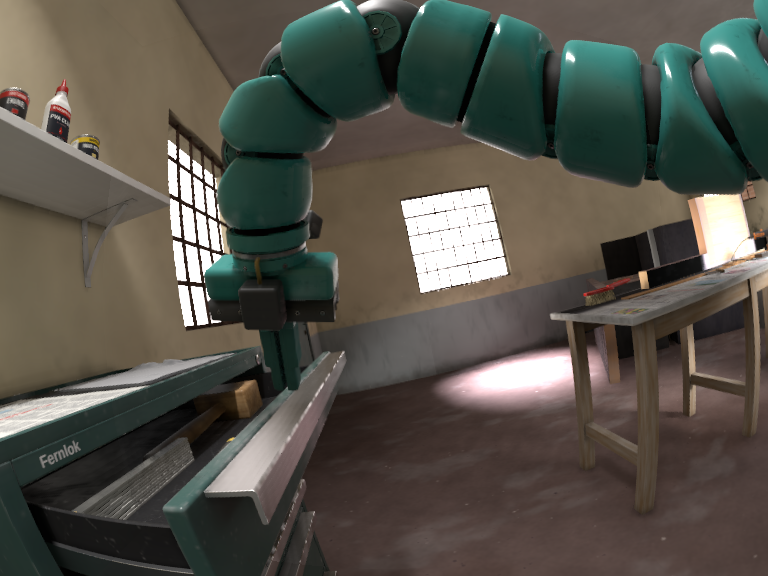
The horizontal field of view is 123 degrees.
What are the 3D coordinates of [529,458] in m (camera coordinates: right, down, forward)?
(0.795, 0.931, 1.691)

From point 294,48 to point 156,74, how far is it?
61.03 inches

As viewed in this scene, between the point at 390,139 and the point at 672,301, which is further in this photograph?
the point at 390,139

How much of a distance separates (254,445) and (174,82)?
5.893ft

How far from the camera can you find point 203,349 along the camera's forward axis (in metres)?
1.347

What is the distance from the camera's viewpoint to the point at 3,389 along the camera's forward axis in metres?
0.384

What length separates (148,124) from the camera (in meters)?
1.096

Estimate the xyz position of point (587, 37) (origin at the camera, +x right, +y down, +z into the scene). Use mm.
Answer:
(1709, -2104, 2141)

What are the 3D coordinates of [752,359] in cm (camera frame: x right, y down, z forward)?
(165.2, 32.1, 96.6)

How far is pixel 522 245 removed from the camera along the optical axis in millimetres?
4333

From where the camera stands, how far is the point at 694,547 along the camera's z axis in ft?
2.038

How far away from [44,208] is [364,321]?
12.354 feet

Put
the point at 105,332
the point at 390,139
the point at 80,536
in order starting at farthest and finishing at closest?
the point at 390,139
the point at 105,332
the point at 80,536

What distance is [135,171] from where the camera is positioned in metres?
1.006

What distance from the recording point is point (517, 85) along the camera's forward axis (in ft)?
0.547

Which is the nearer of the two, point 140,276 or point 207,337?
point 140,276

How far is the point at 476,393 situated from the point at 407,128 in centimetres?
283.4

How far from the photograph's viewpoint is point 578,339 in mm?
1399

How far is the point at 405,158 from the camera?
14.235 feet

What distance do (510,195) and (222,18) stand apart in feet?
12.658

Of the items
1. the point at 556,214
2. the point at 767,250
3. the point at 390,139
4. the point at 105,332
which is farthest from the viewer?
the point at 556,214

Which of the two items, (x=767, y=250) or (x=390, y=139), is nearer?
(x=767, y=250)

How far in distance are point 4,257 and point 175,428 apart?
1.729 feet
